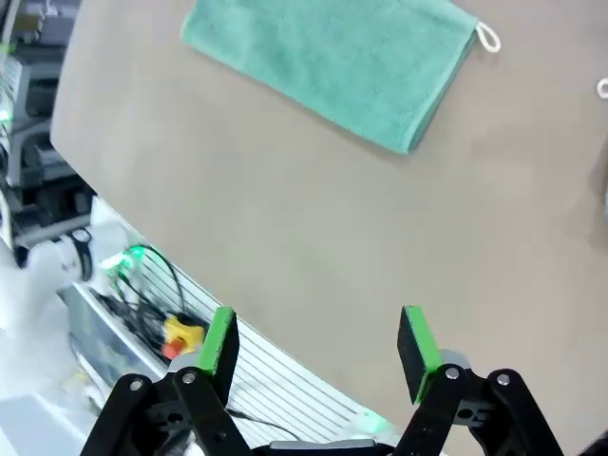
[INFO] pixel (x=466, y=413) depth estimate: 10 cm.
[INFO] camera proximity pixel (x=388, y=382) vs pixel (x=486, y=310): Pixel (x=486, y=310).
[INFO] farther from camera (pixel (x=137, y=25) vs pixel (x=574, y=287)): Pixel (x=137, y=25).
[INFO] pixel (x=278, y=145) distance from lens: 40 cm.
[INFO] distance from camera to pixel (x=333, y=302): 41 cm.
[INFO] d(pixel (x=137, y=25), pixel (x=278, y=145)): 36 cm.
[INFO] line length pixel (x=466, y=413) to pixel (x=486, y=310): 27 cm.
